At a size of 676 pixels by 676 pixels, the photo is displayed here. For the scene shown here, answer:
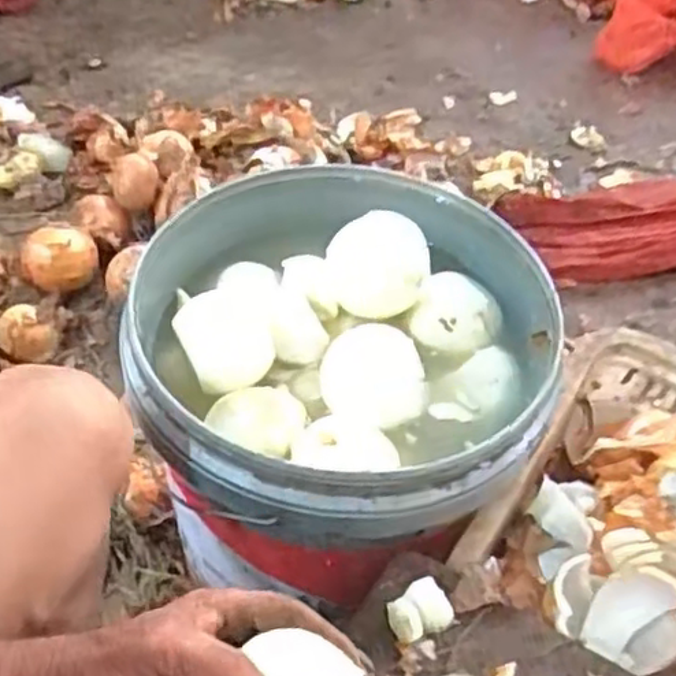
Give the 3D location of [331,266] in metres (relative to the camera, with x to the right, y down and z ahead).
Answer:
(-0.007, -0.052, 0.640)

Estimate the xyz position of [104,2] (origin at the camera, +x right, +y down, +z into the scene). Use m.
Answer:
(-0.410, -0.576, 1.476)

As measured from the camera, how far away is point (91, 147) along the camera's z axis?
1185mm

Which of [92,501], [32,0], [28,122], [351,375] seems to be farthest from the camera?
[32,0]

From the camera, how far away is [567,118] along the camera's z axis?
1349 millimetres

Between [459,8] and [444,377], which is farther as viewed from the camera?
[459,8]

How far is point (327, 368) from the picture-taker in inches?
24.12

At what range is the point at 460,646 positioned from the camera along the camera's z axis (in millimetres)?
510

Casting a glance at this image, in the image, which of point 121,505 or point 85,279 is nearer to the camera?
point 121,505

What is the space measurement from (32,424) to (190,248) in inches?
9.99

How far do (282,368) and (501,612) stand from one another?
0.229m

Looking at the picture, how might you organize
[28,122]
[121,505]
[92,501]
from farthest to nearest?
1. [28,122]
2. [121,505]
3. [92,501]

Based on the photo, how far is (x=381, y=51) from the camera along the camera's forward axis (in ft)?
4.706

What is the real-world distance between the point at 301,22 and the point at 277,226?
0.917 metres

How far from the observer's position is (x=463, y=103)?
4.512 ft

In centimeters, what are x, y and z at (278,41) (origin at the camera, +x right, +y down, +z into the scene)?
(-10.8, -49.7, 146.7)

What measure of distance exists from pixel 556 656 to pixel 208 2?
1.330 metres

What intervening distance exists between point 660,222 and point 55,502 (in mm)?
941

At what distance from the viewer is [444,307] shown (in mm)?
635

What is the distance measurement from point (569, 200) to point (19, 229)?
2.462 feet

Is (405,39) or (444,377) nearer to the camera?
(444,377)

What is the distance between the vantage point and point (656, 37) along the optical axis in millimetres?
1394

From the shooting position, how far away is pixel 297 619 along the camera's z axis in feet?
1.391
